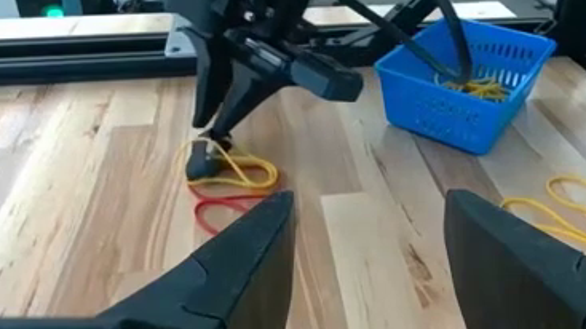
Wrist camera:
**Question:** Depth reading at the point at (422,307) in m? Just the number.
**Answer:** 0.297

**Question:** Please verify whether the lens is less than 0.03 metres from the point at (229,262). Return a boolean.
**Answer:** False

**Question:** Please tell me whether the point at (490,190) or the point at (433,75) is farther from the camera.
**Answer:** point at (433,75)

